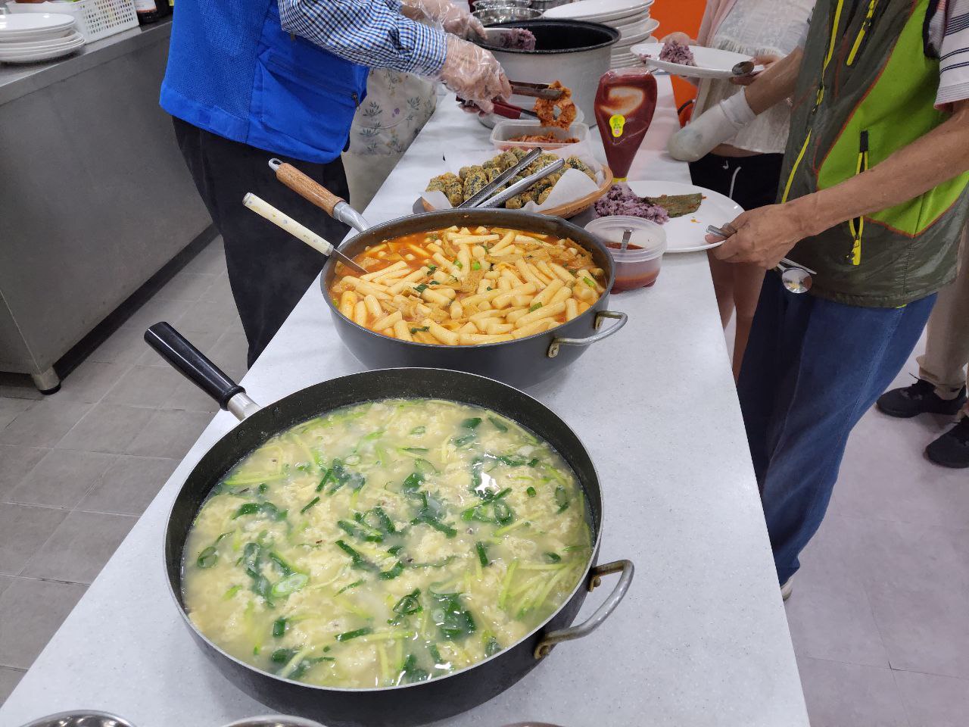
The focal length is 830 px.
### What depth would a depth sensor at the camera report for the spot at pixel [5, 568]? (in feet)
6.1 ft

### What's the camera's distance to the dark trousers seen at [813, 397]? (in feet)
5.0 ft

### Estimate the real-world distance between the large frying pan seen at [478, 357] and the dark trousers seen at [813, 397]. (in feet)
2.4 ft

